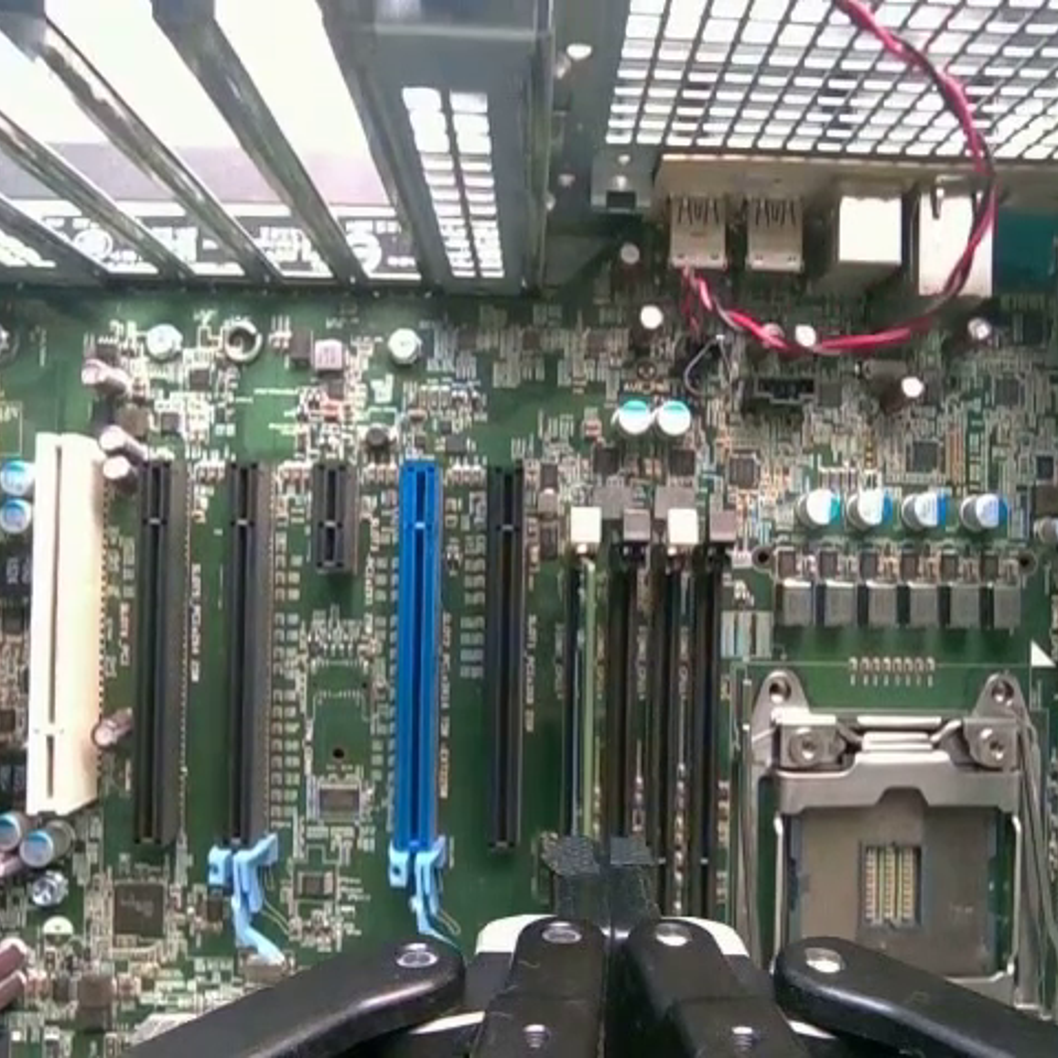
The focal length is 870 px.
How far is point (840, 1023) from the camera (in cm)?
8.4
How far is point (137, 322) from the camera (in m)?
0.213
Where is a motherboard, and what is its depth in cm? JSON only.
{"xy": [417, 594], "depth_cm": 20.5}
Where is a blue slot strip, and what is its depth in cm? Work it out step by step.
Position in the image: (417, 847)
Edge pixels: (416, 878), (427, 461)
Apparent size = √((427 − 416)² + (878 − 461)²) = 417 px
Physical size ≈ 9.6 cm
Depth = focal length × physical size / apparent size = 870 × 9.6 / 417 = 20.0 cm
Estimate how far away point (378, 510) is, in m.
0.214
